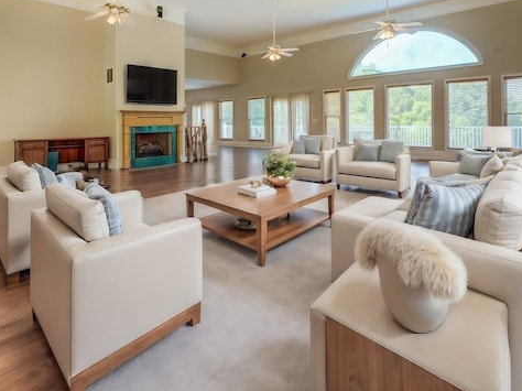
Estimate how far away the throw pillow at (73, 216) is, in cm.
146.1
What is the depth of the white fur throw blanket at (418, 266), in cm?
95.2
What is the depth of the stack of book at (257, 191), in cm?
320.2
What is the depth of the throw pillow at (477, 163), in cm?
377.7
